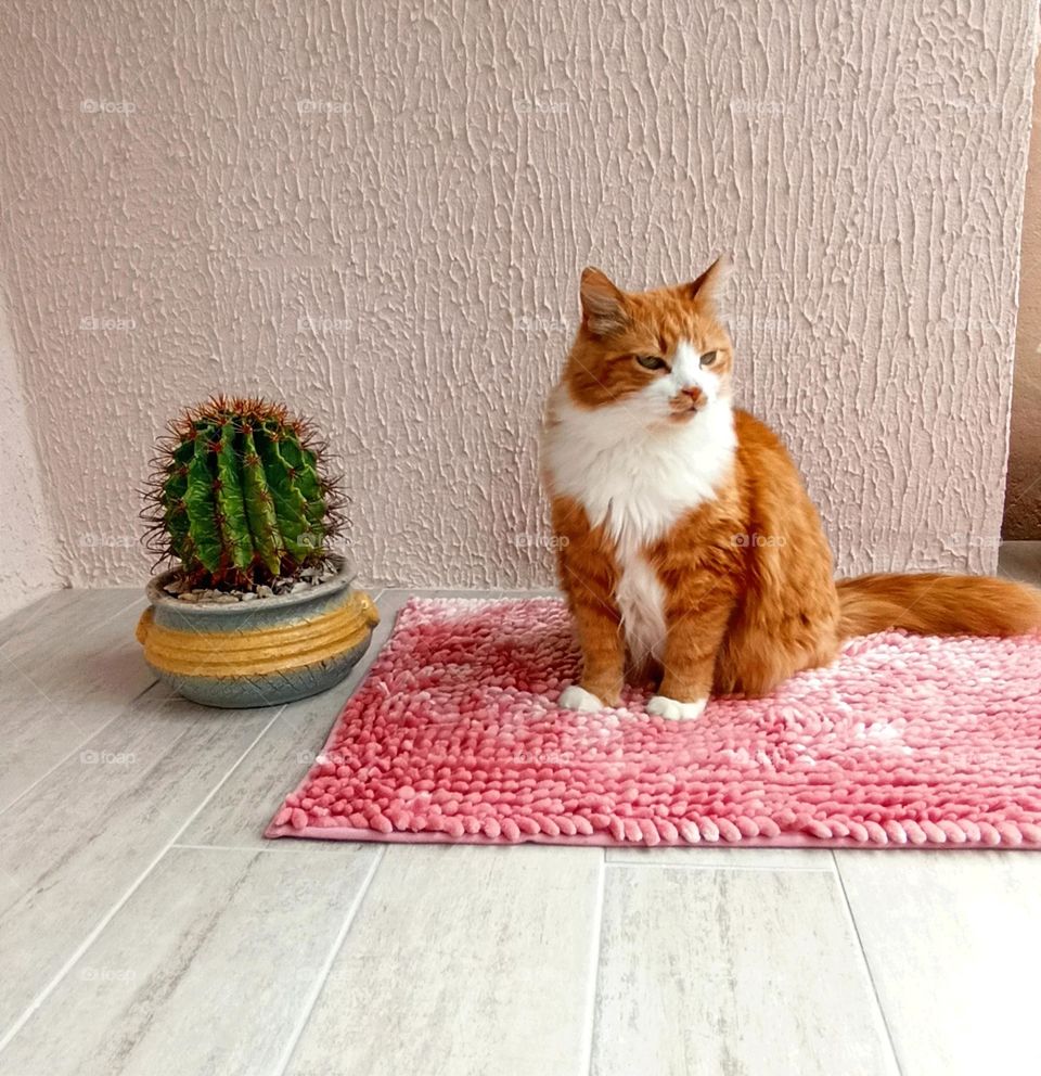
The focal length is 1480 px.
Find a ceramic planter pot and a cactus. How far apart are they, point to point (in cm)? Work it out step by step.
Ceramic planter pot: pixel (256, 642), depth ≈ 123.6 cm
Cactus: pixel (240, 496), depth ≈ 121.8 cm
Gap across the image ≈ 12.2 cm
Depth gap = 123.6 − 121.8 = 1.8 cm
Straight-line distance = √(gap across the image² + depth gap²) = √(12.2² + 1.8²) = 12.3 cm
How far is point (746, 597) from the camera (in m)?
1.233
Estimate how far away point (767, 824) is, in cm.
105.4
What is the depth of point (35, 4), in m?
1.485
